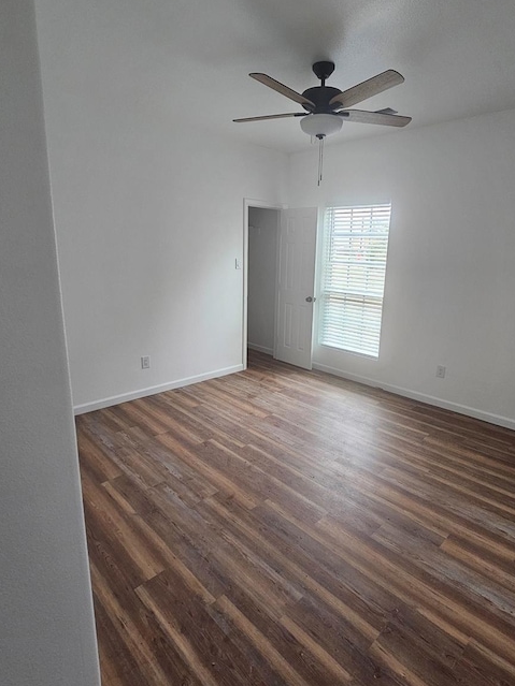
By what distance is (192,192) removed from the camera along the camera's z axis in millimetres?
3873

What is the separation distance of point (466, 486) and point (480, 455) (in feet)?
1.63

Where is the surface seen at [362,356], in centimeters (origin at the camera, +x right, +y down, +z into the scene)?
(128, 15, 429)

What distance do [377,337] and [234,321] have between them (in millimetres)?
1757

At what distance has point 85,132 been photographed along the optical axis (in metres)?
3.15

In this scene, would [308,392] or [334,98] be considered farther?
[308,392]

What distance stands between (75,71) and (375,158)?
2.79 m

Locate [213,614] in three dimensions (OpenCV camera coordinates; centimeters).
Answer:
(-18, 117, 167)

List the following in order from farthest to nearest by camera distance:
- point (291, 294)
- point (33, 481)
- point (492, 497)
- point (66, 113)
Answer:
point (291, 294)
point (66, 113)
point (492, 497)
point (33, 481)

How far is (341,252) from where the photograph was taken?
14.3 ft

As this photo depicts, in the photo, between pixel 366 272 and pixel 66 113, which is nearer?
pixel 66 113

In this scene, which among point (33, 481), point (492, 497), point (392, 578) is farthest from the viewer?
point (492, 497)

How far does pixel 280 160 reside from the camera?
452 centimetres

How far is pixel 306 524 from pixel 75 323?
8.57 ft

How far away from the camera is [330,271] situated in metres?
4.50

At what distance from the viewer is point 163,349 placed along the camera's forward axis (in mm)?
4065

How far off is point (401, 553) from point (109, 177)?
3646mm

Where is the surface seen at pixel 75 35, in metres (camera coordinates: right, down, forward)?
(-1.06, -1.83, 2.15)

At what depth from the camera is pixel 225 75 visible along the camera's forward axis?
2.51 m

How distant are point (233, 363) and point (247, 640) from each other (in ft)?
11.0

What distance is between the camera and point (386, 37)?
6.33 feet

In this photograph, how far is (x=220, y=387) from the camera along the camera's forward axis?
427cm

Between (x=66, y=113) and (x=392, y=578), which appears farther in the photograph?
(x=66, y=113)
